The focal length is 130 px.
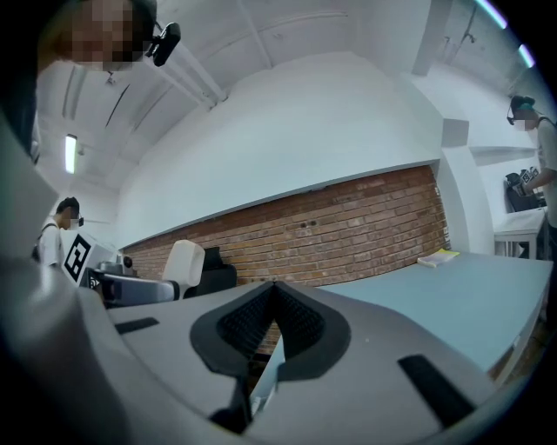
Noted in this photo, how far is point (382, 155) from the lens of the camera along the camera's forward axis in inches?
25.87

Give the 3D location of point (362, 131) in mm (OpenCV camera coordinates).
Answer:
(581, -601, 704)

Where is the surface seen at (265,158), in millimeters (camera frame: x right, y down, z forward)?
(-89, -443, 900)

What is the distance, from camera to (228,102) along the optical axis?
3.703 feet

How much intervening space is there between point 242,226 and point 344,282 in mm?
865

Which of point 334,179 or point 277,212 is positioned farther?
point 277,212

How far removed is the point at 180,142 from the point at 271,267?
1.82 m

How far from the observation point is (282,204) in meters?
0.97

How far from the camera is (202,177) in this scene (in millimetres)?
1075

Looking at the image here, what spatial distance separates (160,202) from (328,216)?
182.6cm

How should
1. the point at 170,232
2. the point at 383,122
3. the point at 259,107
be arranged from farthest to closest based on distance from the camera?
the point at 170,232 > the point at 259,107 > the point at 383,122

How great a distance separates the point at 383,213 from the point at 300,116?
3.047ft

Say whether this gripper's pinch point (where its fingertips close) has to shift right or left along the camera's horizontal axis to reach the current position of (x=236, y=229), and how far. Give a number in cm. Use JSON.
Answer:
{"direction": "left", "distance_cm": 33.5}

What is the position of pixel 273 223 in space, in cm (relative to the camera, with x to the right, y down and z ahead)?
(-2.7, 3.2, 97.3)

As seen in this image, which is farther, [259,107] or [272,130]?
[259,107]

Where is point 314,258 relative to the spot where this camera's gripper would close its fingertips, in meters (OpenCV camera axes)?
(0.262, 0.215, 0.752)

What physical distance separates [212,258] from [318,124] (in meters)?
1.26

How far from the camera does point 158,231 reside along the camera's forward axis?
1.23 metres

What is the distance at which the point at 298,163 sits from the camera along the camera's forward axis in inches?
32.38

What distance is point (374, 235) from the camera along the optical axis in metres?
0.75

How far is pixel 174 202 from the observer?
46.27 inches

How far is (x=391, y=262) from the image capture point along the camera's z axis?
69.4cm

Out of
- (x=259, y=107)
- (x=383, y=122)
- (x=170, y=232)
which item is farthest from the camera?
(x=170, y=232)

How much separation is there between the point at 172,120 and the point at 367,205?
8.864 feet

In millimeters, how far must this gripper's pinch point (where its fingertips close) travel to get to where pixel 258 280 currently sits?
964

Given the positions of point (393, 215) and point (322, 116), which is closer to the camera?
point (393, 215)

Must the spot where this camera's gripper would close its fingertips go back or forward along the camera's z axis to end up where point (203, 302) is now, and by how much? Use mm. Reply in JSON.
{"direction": "back", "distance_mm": 49}
